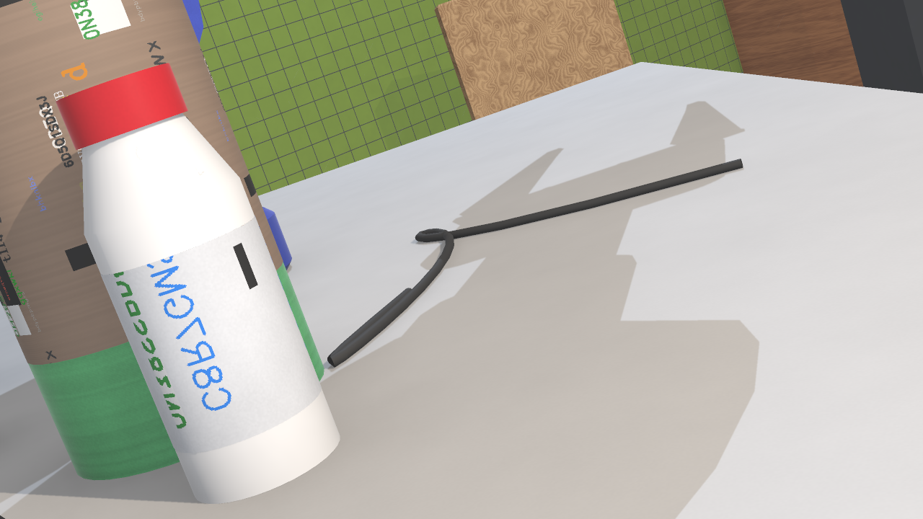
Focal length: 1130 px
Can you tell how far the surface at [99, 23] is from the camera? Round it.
Its depth is about 32 cm.

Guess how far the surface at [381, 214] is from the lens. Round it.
Somewhere near 69 cm.

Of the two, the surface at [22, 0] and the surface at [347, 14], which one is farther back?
It would be the surface at [347, 14].

